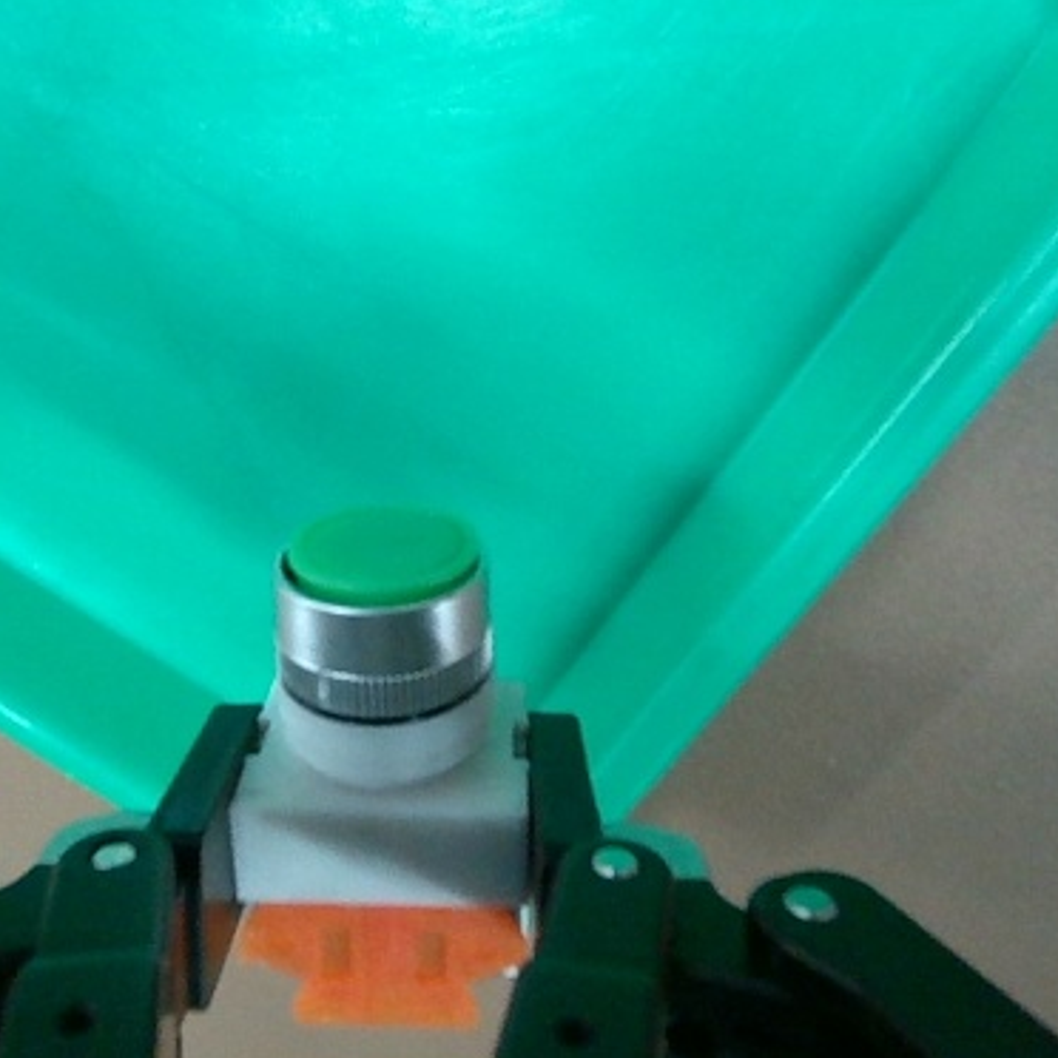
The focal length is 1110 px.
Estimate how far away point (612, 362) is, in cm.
20.7
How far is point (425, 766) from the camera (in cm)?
13.3
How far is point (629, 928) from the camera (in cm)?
10.4
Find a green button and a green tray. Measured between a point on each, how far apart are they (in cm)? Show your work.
Green button: at (368, 558), depth ≈ 13.4 cm
Green tray: at (120, 143), depth ≈ 21.4 cm
Offset in the image plane ≈ 8.8 cm
Depth offset = 21.4 − 13.4 = 8.0 cm
Total distance = √(offset in the image plane² + depth offset²) = √(8.8² + 8.0²) = 11.9 cm
